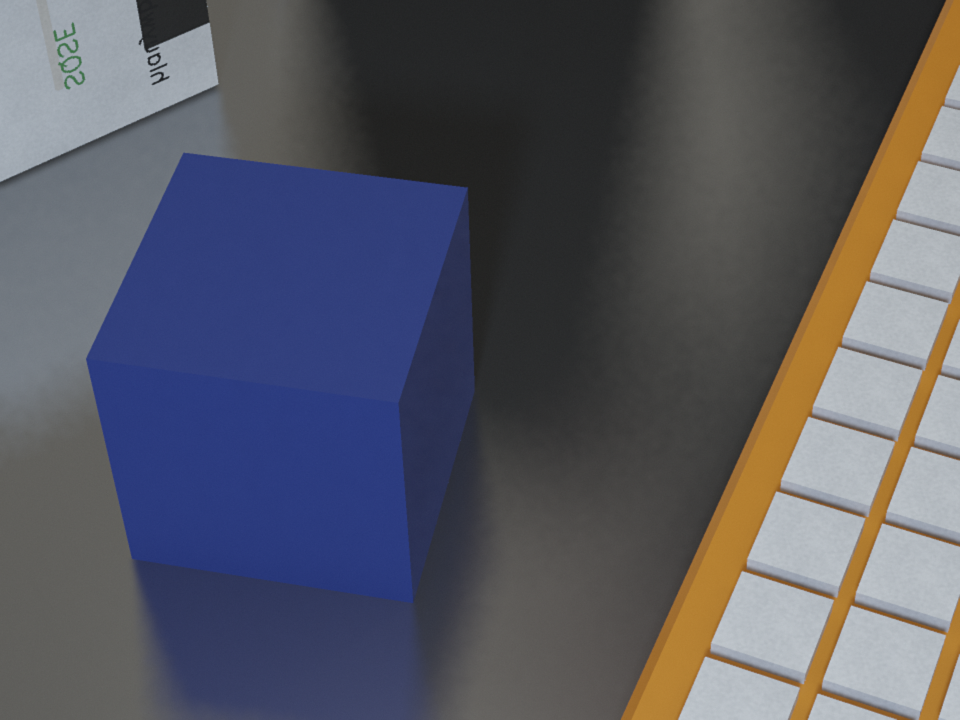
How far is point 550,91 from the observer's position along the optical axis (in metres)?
0.465

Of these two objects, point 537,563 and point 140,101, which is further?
point 140,101

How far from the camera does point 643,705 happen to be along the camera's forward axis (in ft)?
1.094

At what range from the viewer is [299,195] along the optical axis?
1.191 feet

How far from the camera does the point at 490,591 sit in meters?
0.368

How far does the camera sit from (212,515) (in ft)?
1.181

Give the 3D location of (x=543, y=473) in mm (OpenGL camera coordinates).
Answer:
(12, -21, -386)

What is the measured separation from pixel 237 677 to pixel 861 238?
15.1 cm

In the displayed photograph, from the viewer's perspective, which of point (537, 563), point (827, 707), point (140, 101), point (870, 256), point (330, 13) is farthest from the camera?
point (330, 13)

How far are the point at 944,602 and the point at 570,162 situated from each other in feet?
0.479

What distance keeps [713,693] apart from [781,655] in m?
0.014

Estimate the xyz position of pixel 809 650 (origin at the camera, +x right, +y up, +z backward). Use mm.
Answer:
(54, -47, -337)

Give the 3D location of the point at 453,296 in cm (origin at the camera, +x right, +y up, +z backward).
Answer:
(-0.5, 1.1, -36.4)

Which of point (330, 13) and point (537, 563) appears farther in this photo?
point (330, 13)

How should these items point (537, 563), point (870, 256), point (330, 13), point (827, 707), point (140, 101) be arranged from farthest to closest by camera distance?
point (330, 13) > point (140, 101) > point (870, 256) > point (537, 563) > point (827, 707)

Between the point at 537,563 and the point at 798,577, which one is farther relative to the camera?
the point at 537,563

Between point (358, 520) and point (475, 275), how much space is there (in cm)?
8.7

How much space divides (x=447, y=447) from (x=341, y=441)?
1.76 inches

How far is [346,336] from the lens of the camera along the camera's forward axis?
339 millimetres

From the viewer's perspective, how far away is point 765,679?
333mm

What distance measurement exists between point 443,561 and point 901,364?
0.306 ft

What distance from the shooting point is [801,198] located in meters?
0.438

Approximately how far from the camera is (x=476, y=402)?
1.310 ft
